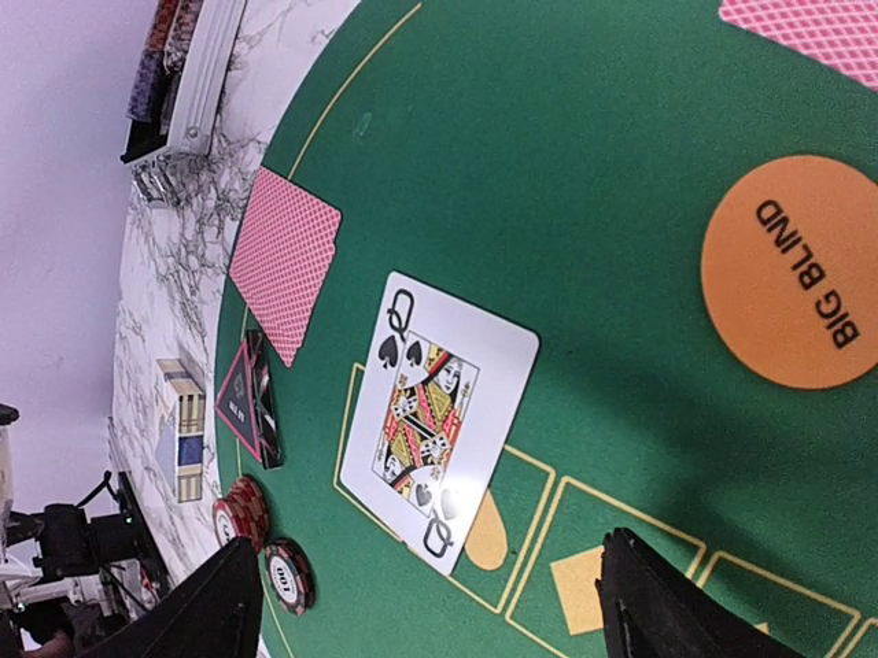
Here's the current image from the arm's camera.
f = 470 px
<question>Give the vector from the gripper fingertips to the orange round button in millimeters, in the camera frame with x forward, y left, z up.</question>
<answer>(-16, -75, 70)</answer>
<question>How far is the card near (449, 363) from the fingertips along the camera's axes (x forward, y left, z up)? Express x, y, z in millimeters as the signed offset from the fingertips to it.</question>
<answer>(52, -6, 40)</answer>
